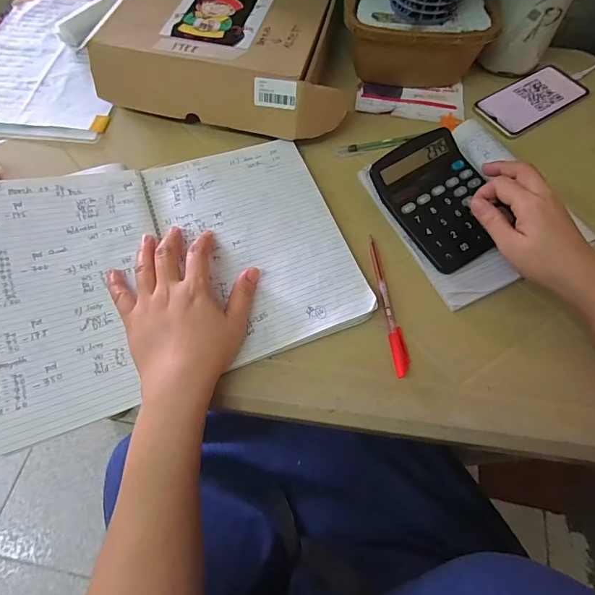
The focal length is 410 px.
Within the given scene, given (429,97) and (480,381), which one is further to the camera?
(429,97)

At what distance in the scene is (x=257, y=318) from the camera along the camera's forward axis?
0.396m

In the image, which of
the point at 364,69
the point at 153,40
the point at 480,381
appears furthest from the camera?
the point at 364,69

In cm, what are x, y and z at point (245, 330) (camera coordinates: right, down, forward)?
(-4.8, 2.9, 38.9)

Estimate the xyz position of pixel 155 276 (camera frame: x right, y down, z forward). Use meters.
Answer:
(-0.129, -0.021, 0.379)

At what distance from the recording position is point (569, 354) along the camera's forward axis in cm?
37.3

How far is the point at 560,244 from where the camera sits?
1.148ft

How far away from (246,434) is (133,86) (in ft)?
1.493

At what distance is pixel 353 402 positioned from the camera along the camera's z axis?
37.5 cm

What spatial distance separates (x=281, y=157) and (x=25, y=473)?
38.24 inches

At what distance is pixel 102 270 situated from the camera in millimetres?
402

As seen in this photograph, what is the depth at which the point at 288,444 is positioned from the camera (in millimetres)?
525

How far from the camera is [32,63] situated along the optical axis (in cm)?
55.5

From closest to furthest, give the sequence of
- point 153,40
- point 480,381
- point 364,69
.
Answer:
1. point 480,381
2. point 153,40
3. point 364,69

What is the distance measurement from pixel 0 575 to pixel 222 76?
3.477 feet

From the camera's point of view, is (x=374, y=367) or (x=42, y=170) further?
(x=42, y=170)

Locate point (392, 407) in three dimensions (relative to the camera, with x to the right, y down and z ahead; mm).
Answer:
(86, 97, 373)

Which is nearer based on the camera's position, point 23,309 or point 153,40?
point 23,309

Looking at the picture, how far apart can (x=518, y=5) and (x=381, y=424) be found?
52.1cm

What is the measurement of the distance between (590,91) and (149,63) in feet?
1.912

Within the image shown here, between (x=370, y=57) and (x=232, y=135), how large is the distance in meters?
0.210

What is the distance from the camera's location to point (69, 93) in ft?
1.729

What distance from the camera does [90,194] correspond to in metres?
0.427
